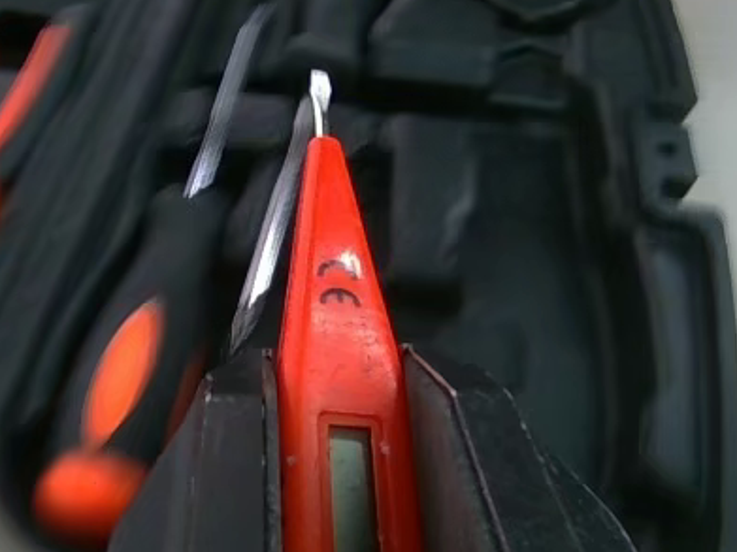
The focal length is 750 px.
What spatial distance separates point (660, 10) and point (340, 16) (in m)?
0.091

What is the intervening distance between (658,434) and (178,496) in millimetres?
106

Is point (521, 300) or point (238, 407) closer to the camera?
point (238, 407)

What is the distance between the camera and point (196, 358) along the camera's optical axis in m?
0.149

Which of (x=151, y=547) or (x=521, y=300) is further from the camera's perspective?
(x=521, y=300)

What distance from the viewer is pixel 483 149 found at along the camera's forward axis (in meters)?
0.215

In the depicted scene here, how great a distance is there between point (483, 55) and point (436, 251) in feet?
0.246

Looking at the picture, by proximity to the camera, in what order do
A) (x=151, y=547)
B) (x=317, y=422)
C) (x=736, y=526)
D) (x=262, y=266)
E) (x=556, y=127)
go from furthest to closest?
(x=556, y=127) > (x=262, y=266) > (x=736, y=526) > (x=317, y=422) > (x=151, y=547)

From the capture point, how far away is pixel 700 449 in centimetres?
14.1

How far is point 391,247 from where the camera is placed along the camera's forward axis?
174 mm

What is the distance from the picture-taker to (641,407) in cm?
15.1

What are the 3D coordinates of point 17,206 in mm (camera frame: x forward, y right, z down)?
(159, -78, -16)

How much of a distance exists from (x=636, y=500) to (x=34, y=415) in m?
0.114

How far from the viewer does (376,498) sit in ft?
0.256

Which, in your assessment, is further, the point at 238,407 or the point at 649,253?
the point at 649,253

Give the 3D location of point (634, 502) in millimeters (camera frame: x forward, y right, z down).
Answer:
(145, 50, 43)

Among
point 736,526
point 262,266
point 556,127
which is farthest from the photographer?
point 556,127

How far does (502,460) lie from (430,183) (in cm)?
12.1

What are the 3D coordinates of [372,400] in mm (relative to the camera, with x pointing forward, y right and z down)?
(87, 0, 15)

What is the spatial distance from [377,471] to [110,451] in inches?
2.58

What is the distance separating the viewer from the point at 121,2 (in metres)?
0.213

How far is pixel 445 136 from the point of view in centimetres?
19.5

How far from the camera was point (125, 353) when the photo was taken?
140mm
